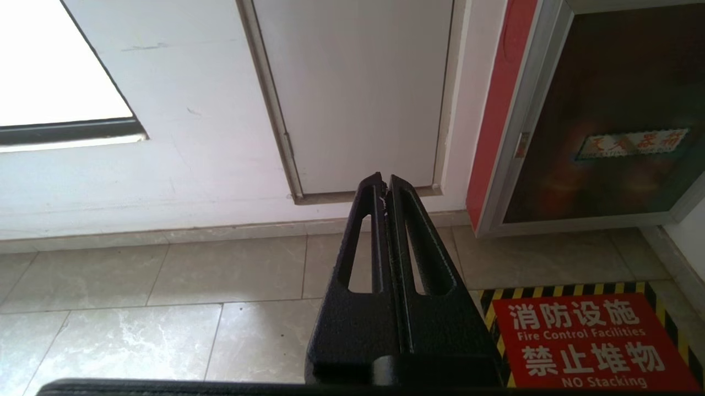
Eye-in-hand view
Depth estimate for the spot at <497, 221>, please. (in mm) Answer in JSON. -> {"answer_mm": 1213}
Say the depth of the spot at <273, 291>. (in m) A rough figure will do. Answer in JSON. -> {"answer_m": 1.37}
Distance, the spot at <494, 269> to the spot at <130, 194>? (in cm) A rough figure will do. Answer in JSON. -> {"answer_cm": 141}
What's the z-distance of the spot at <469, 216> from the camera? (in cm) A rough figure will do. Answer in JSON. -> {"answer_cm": 134}
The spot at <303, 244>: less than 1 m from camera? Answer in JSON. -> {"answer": false}
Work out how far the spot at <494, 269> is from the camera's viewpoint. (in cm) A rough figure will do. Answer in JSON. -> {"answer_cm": 135}
